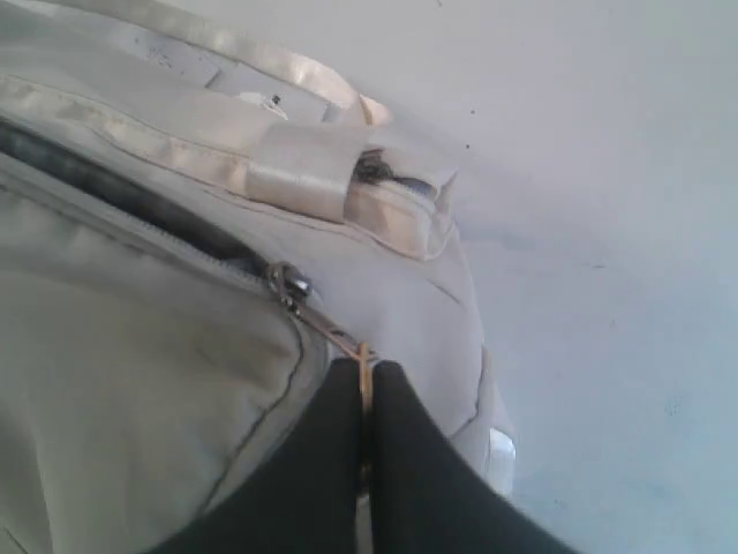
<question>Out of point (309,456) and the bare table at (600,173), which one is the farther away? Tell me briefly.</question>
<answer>The bare table at (600,173), by depth.</answer>
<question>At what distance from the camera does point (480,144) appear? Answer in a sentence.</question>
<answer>Point (480,144) sits about 349 mm away.</answer>
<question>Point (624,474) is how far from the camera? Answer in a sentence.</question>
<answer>It's about 321 mm away.</answer>
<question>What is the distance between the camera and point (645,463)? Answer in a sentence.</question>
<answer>It's roughly 321 mm from the lens.</answer>
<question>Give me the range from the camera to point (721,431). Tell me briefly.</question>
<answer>Estimated at 320 mm.</answer>
